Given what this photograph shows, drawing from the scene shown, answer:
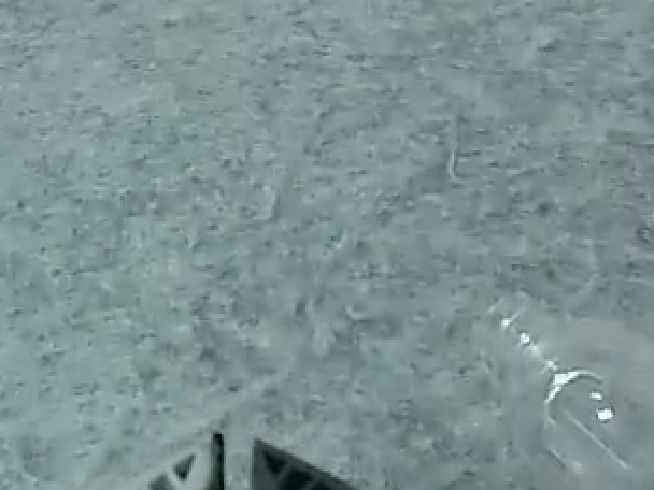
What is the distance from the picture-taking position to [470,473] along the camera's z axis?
0.207m

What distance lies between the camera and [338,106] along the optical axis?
0.956 feet

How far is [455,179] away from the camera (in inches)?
10.38

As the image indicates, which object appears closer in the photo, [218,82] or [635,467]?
[635,467]

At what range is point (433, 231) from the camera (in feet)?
0.828

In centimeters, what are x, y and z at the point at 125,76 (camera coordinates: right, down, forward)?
(-6.4, -5.3, 31.1)

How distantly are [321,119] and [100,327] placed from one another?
0.092 meters

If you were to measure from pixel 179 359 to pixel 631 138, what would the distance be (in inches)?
5.36

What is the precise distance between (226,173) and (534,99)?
91mm

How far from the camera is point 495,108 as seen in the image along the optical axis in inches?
11.08

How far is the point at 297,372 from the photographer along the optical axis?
0.745 feet

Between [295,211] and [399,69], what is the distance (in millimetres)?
65

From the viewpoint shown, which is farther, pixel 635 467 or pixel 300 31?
pixel 300 31

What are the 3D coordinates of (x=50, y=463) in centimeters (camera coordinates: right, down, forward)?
(-6.3, 5.0, 21.9)

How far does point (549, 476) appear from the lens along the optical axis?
8.06 inches

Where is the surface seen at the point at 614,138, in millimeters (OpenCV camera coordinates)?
(79, -29, 268)

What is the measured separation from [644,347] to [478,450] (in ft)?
0.156

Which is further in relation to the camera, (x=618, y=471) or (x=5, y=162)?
(x=5, y=162)

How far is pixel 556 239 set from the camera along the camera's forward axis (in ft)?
0.807

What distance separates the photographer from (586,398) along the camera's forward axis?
216 millimetres

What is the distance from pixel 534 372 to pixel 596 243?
1.66 inches
